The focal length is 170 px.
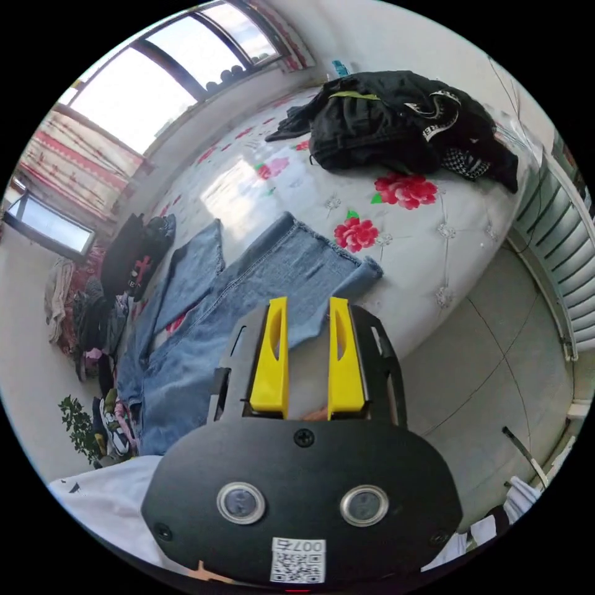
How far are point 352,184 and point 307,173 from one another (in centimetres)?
19.0

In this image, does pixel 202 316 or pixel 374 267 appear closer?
pixel 374 267

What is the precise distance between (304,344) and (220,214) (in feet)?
2.186

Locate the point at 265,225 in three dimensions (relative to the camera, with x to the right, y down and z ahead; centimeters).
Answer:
(-9.0, -24.9, 51.4)

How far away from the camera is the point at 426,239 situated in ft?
1.029

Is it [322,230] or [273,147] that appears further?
[273,147]

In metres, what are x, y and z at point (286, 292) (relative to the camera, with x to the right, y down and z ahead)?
(-0.018, -0.029, 0.415)

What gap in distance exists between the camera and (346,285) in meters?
0.336

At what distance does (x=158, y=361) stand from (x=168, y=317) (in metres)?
0.198

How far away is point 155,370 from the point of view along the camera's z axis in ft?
1.906

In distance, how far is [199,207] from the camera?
80.9cm

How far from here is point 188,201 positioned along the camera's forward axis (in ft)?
3.095

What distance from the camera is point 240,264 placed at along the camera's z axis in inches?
19.08

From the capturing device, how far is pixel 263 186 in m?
0.595

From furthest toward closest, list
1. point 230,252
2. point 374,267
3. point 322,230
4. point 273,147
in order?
point 273,147
point 230,252
point 322,230
point 374,267

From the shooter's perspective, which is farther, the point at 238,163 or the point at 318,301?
the point at 238,163

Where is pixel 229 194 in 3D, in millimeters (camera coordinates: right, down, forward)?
(-307, -515, 695)

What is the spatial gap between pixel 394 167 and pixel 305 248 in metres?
0.387

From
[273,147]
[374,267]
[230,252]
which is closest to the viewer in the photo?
[374,267]

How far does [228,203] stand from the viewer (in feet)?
2.189

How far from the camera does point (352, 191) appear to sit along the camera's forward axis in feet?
1.388

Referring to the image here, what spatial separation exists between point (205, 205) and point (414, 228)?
947 millimetres

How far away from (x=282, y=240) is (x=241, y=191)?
424 millimetres
